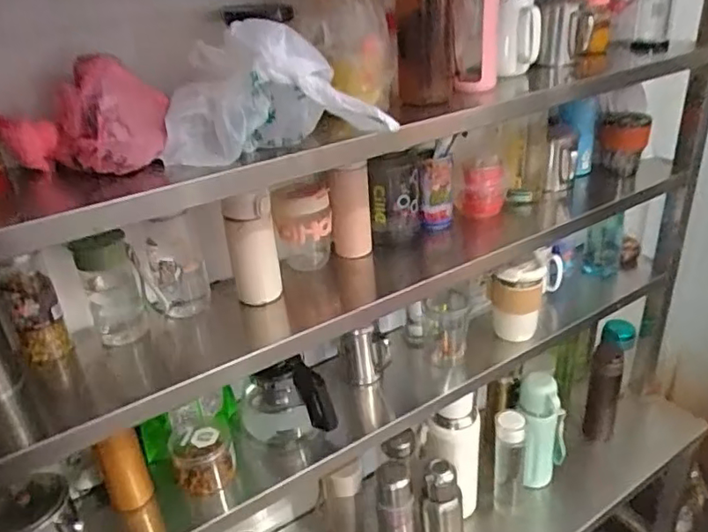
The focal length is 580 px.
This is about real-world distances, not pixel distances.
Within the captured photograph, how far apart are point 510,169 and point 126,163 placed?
64.6 cm

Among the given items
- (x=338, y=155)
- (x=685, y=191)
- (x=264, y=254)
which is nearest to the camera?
(x=338, y=155)

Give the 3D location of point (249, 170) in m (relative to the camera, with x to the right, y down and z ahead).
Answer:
(-0.111, -0.102, 0.617)

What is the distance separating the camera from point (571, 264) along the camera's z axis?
1236mm

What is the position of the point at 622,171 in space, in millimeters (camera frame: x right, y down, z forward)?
(518, -183, 1122)

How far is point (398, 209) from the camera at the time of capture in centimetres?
91.1

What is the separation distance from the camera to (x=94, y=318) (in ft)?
2.51

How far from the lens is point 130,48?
685mm

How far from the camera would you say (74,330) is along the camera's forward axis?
2.532 ft

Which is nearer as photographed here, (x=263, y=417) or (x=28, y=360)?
(x=28, y=360)

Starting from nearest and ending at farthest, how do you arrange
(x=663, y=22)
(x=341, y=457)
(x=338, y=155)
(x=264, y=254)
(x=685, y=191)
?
(x=338, y=155), (x=264, y=254), (x=341, y=457), (x=663, y=22), (x=685, y=191)

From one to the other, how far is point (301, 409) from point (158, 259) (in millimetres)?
316

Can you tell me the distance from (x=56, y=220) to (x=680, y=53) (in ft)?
3.50

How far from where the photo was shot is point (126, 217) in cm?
56.0

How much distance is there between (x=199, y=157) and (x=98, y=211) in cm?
12.7

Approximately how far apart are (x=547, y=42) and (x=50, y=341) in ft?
2.81

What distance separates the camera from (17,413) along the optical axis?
0.67 metres

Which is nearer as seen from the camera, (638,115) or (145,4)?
(145,4)

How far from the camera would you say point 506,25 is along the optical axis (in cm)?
88.6

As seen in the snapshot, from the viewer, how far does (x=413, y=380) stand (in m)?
1.10

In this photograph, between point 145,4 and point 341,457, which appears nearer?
point 145,4

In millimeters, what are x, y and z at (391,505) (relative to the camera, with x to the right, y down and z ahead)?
(62, 393, 956)

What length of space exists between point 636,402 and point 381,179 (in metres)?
0.92
